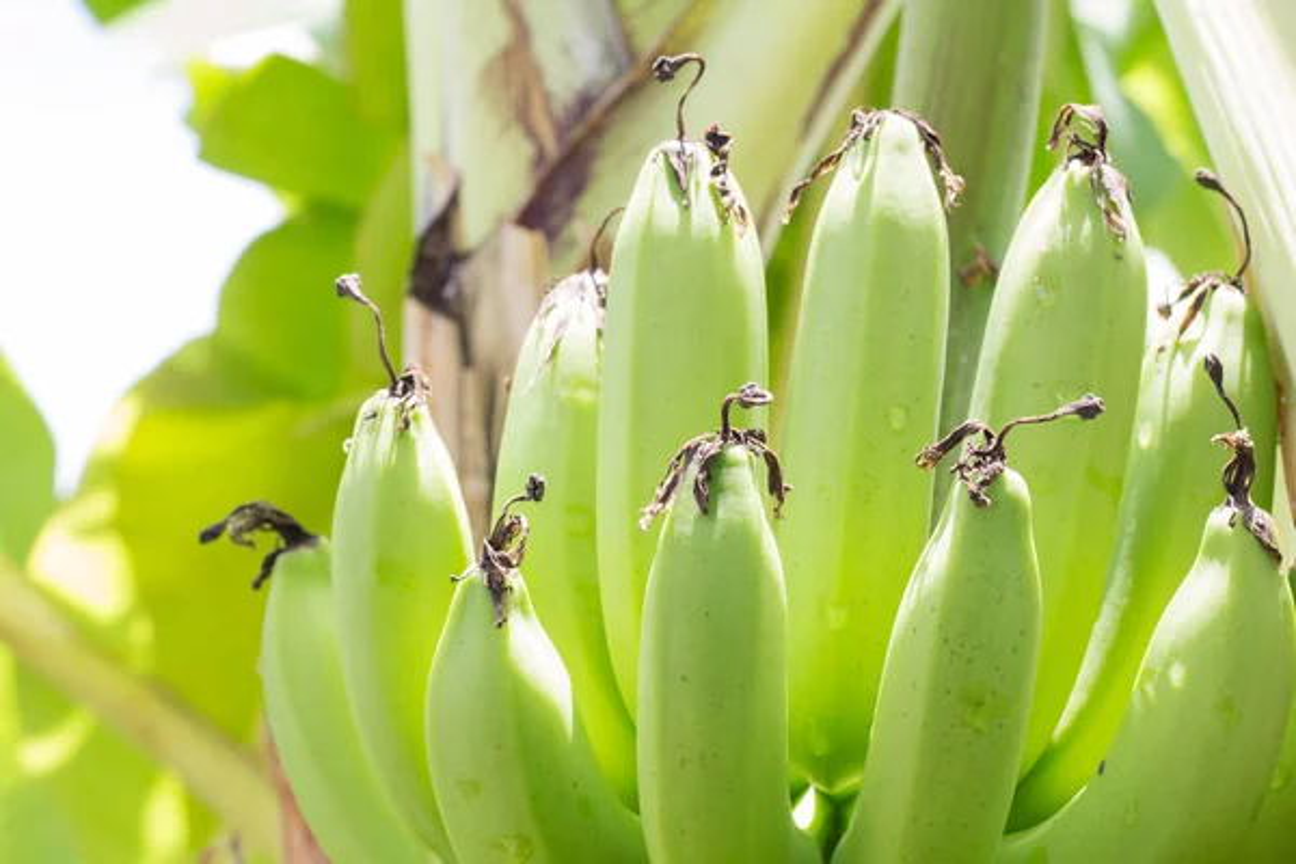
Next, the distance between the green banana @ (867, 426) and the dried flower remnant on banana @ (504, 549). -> ~3.1 in.
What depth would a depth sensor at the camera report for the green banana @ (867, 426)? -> ~19.1 in.
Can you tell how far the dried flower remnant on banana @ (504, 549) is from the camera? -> ~18.4 in.
